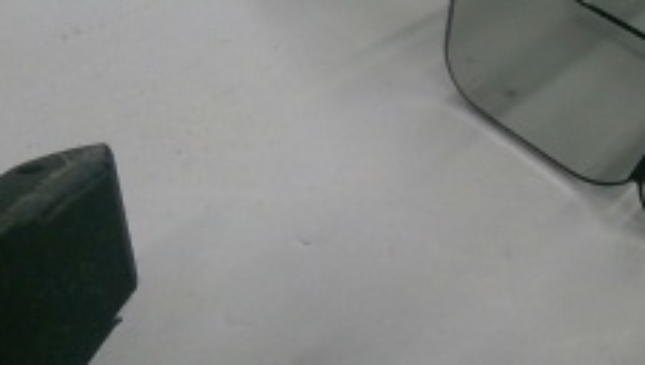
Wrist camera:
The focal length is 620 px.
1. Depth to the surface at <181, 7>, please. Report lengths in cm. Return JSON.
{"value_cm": 19.6}
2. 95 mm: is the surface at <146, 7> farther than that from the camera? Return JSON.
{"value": true}
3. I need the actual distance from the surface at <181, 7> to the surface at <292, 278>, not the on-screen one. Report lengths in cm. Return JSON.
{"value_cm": 10.3}
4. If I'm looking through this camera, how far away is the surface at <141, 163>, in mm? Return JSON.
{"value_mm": 155}
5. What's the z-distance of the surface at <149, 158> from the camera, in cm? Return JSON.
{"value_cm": 15.7}
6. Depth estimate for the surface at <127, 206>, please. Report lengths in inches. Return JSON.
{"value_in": 5.8}
